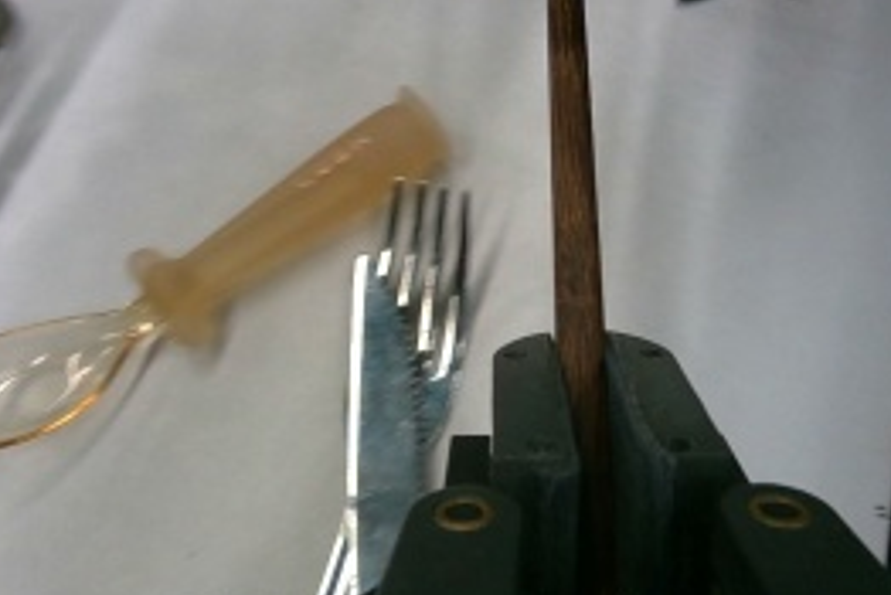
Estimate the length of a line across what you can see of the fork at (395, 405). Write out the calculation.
Physical size ≈ 2.4 cm
Edge pixels: (347, 400), (448, 412)
Size in pixels = √((448 - 347)² + (412 - 400)²) = 102 px
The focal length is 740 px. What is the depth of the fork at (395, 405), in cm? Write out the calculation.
Distance from the camera = focal length × physical size / size in pixels = 740 × 2.4 / 102 = 17.4 cm
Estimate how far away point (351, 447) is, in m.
0.166
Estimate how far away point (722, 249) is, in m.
0.184
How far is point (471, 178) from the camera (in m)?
0.190
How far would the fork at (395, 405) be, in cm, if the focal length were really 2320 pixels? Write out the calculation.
Distance from the camera = focal length × physical size / size in pixels = 2320 × 2.4 / 102 = 54.6 cm
